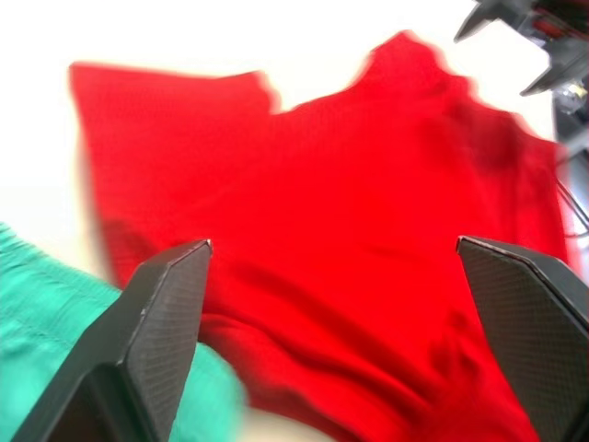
Input: Could you tell me how far apart the spot at pixel column 236, row 65 and the spot at pixel column 549, row 325 really are? Roughly is fine. Answer in a sentence.
Output: I get 25 centimetres.
Input: If you measured from the camera, how much farther would the spot at pixel column 357, row 123 be than the spot at pixel column 549, row 325? Roughly is fine. Answer in a sentence.
Output: That's about 19 centimetres.
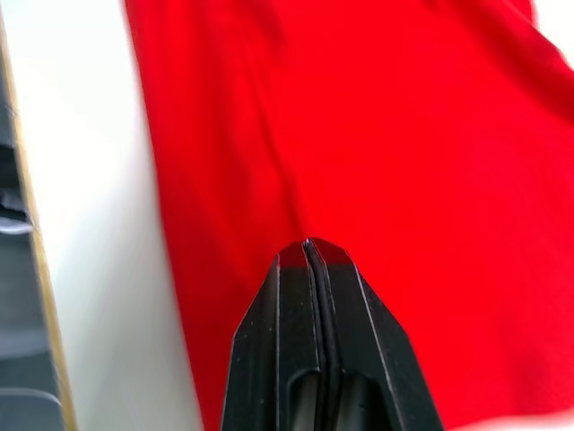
Input: Could you tell me how far apart the spot at pixel column 83, row 401 and the spot at pixel column 548, row 382 really are? Roughly is fine. Answer in a sentence.
Output: I get 17 centimetres.
Input: If you measured from the camera, how much farther would the spot at pixel column 126, row 56 be than the spot at pixel column 369, row 287? Roughly is fine. Answer in a sentence.
Output: That's about 10 centimetres.
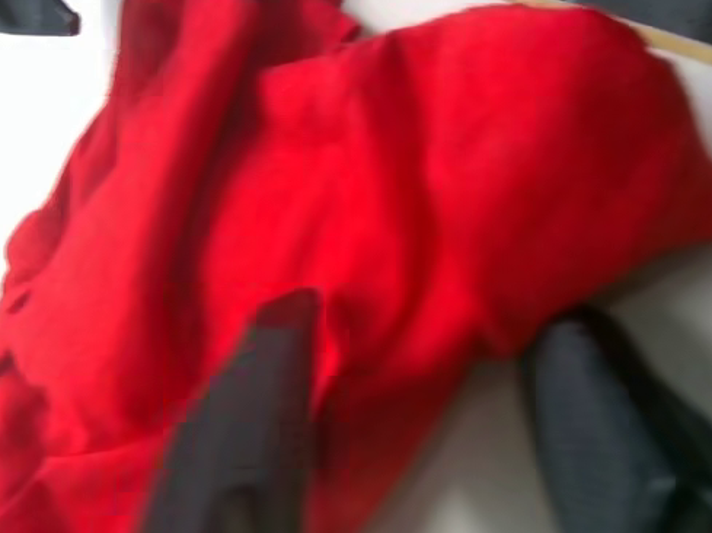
Input: Could you tell me how far apart the spot at pixel column 682, row 325 and the spot at pixel column 45, row 449 really are? Roughly is fine. Answer in a sentence.
Output: I get 14 centimetres.
Input: If you measured from the camera, how much farther would the spot at pixel column 45, row 449 be than the spot at pixel column 644, row 158? Roughly is fine. Answer in a sentence.
Output: That's about 7 centimetres.
